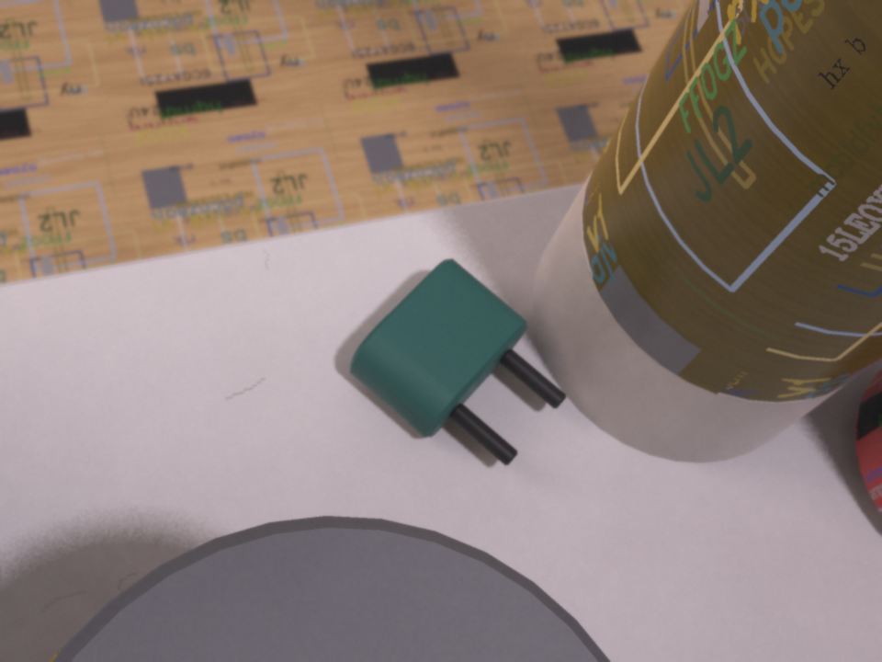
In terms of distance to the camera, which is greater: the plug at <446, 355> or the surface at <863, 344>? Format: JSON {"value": "plug at <446, 355>"}
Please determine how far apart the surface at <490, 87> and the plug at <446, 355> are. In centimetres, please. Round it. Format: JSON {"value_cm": 91}
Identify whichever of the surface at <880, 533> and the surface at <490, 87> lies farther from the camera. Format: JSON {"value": "surface at <490, 87>"}
